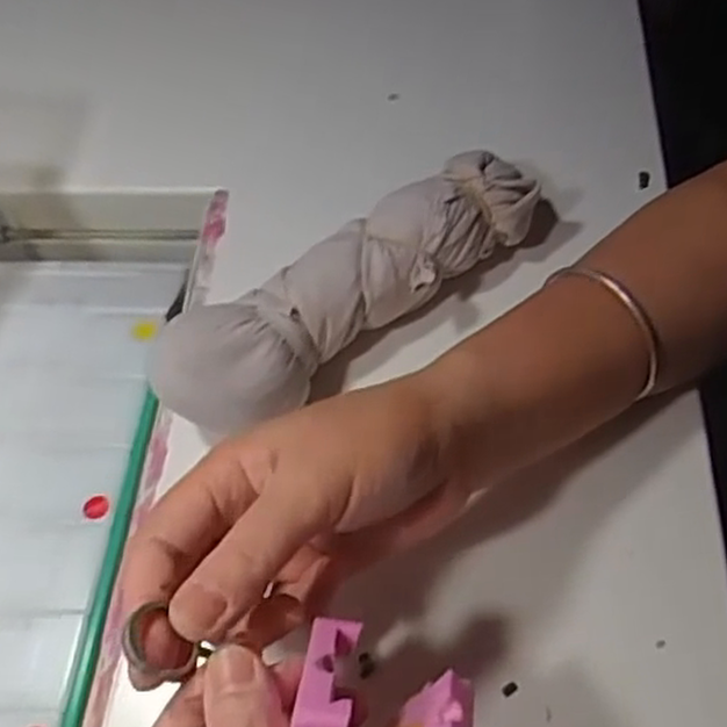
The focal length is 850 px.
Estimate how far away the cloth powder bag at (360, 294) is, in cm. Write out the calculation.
Edges: (163, 403), (541, 187)
Physical size ≈ 20.9 cm
Size in the image = √((541 - 163)² + (403 - 187)²) = 435 px
Depth = focal length · physical size / size in the image = 850 · 20.9 / 435 = 40.8 cm
